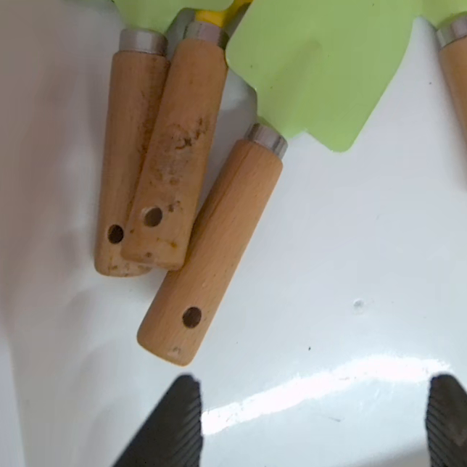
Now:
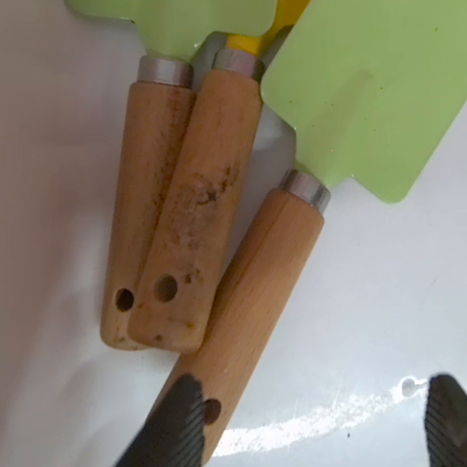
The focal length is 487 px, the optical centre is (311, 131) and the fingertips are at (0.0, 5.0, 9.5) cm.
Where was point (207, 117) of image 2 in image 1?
[180, 78]
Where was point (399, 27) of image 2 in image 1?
[341, 3]
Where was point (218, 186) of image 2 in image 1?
[193, 134]
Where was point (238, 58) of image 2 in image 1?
[205, 29]
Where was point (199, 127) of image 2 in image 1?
[174, 87]
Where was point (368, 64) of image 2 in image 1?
[317, 34]
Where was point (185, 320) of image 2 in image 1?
[169, 241]
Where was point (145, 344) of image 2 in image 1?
[137, 261]
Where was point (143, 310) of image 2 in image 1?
[134, 234]
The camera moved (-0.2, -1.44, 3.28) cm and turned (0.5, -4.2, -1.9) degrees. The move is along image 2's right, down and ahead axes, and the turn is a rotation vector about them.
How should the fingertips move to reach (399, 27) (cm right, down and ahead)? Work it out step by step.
In image 1: (341, 3)
Lens distortion: small, but non-square pixels can throw off triangulation
Depth ≈ 17.9 cm
Right of the camera ≈ 3.2 cm
Down from the camera ≈ -3.6 cm
Offset = (right, down, depth) - fingertips = (3.2, -3.6, 17.9) - (0.0, 5.0, 9.5) = (3.2, -8.6, 8.4) cm
Is that point where the fingertips would close? no
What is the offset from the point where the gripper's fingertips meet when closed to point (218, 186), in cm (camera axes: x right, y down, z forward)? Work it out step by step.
In image 1: (193, 134)
Lens distortion: small
Without the rotation = (193, 134) rotated by (-0.5, 4.2, 1.9) degrees = (230, 135)
Parallax in y = 135 - 186 = -51 px
Pixels from centre = 135 - 131 = 4 px
Depth = (focal length * move down - pixels from centre * move ahead) / parallax = (487 * (-1.44) - 4 * 3.28) / (-51) = (-701.28 - 13.12) / (-51) = -714.4 / (-51) = 14.0 cm
Right of the camera = (x - centre x) * depth / focal length = (218 - 311) * 14.0 / 487 = -2.7 cm
Down from the camera = (y - centre y) * depth / focal length = (186 - 131) * 14.0 / 487 = 1.6 cm
Offset = (right, down, depth) - fingertips = (-2.7, 1.6, 14.0) - (0.0, 5.0, 9.5) = (-2.7, -3.4, 4.5) cm
Is that point where the fingertips would close? no
